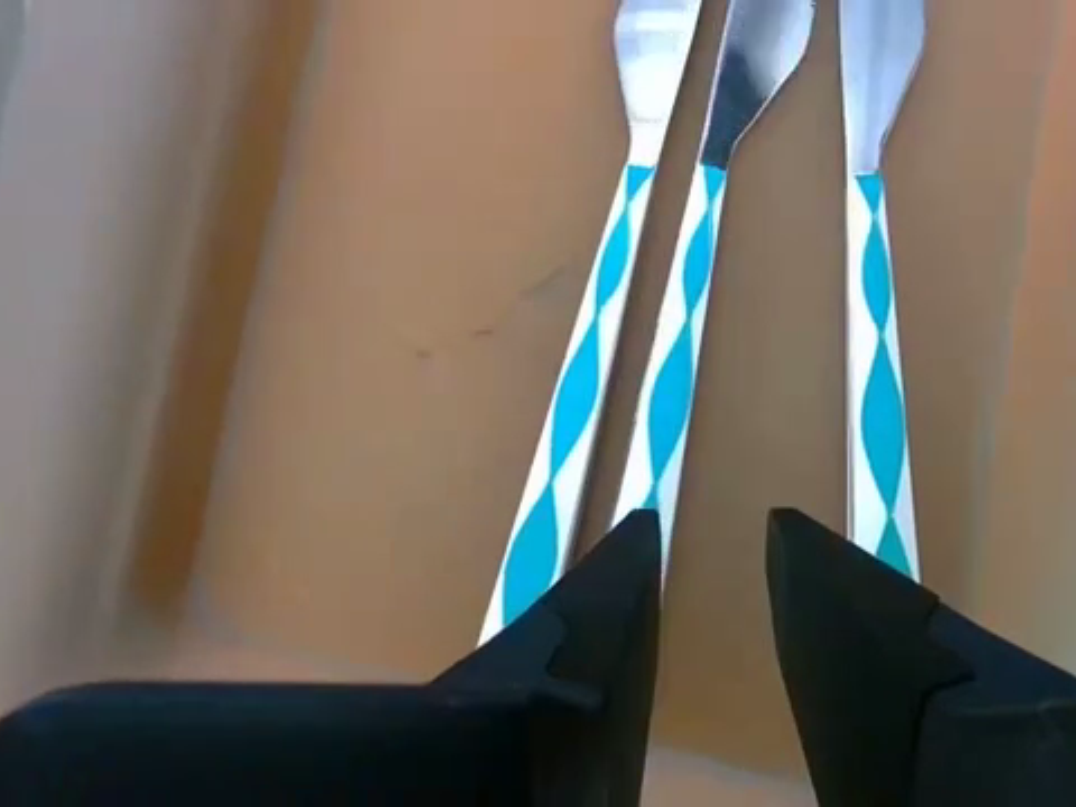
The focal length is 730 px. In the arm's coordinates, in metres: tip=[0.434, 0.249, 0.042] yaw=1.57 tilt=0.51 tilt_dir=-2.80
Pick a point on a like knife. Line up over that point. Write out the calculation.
Like knife: pixel (884, 518)
Spot straight below the gripper: (728, 530)
Offset right in the image ≈ 0.029 m
Offset up in the image ≈ 0.002 m
Image right, in the arm's axes = (cos(yaw), sin(yaw)) = (cos(1.57), sin(1.57)) = (0.001, 1.000)
Image up, in the arm's axes = (-sin(yaw), cos(yaw)) = (-1.000, 0.001)
Move = offset right × image right + offset up × image up = 0.029 × (0.001, 1.000) + 0.002 × (-1.000, 0.001) = (-0.002, 0.029) m
New position = tip + move = (0.434, 0.249) + (-0.002, 0.029) = (0.432, 0.278) m
Length of the move = √((-0.002)² + 0.029²) = 0.029 m
Lined up before the move (within 0.02 m)? 0.029 ≥ 0.02, so no
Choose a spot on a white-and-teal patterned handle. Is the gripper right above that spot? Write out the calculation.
White-and-teal patterned handle: pixel (673, 377)
Spot straight below the gripper: (728, 530)
Offset right in the image ≈ -0.010 m
Offset up in the image ≈ 0.030 m
Image right, in the arm's axes = (cos(yaw), sin(yaw)) = (cos(1.57), sin(1.57)) = (0.001, 1.000)
Image up, in the arm's axes = (-sin(yaw), cos(yaw)) = (-1.000, 0.001)
Move = offset right × image right + offset up × image up = -0.010 × (0.001, 1.000) + 0.030 × (-1.000, 0.001) = (-0.030, -0.010) m
New position = tip + move = (0.434, 0.249) + (-0.030, -0.010) = (0.404, 0.239) m
Length of the move = √((-0.030)² + (-0.010)²) = 0.032 m
Lined up (within 0.02 m)? 0.032 ≥ 0.02, so no
